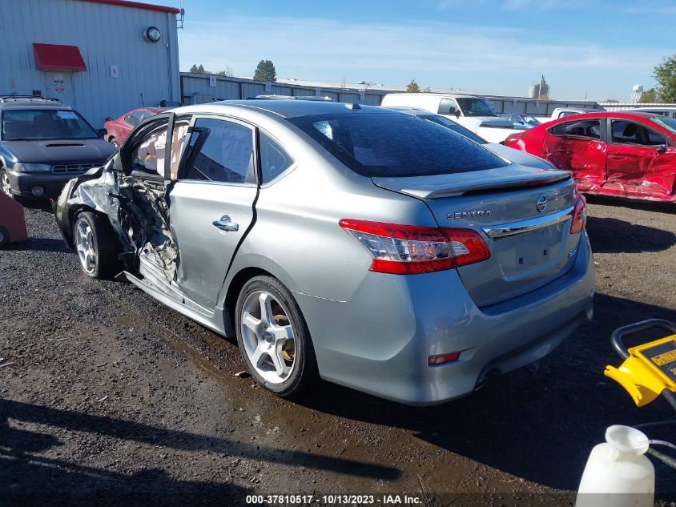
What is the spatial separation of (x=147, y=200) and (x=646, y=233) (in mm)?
6449

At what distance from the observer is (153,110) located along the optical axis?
1502cm

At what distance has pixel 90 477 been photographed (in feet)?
8.75

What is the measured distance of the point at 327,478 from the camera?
2676 mm

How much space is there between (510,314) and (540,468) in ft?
2.52

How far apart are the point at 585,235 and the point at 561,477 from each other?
1.59m

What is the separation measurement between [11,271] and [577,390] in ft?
17.7

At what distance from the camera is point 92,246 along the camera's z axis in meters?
5.29

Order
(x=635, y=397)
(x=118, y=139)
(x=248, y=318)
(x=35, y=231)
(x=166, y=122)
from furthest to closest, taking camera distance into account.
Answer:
(x=118, y=139), (x=35, y=231), (x=166, y=122), (x=248, y=318), (x=635, y=397)

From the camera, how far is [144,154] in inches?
190

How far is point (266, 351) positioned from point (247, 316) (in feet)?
0.79

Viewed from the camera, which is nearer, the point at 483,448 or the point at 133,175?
the point at 483,448

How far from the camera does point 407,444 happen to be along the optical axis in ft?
9.67

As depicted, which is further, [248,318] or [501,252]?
[248,318]

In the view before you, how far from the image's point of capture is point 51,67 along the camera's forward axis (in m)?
19.4

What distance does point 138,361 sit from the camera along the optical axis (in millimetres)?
3864

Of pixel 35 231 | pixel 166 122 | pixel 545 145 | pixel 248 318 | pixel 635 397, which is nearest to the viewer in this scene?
pixel 635 397

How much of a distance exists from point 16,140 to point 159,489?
8.72 m

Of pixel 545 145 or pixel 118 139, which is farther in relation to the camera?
pixel 118 139

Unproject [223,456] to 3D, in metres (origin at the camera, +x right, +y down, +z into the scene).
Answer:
(-0.58, 1.04, 2.84)

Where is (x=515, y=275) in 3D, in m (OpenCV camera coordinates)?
(0.91, 0.11, 2.85)

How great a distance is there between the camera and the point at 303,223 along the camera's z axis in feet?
9.58

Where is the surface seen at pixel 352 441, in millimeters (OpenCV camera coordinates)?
(75, 1005, 2967)
